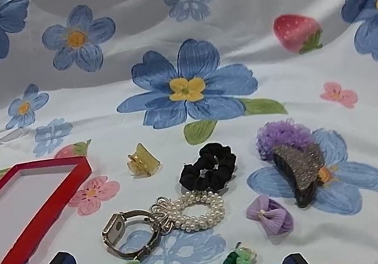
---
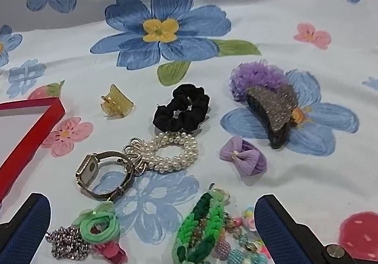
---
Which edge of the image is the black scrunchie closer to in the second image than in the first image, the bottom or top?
top
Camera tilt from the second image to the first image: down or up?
up
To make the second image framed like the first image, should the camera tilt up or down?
up
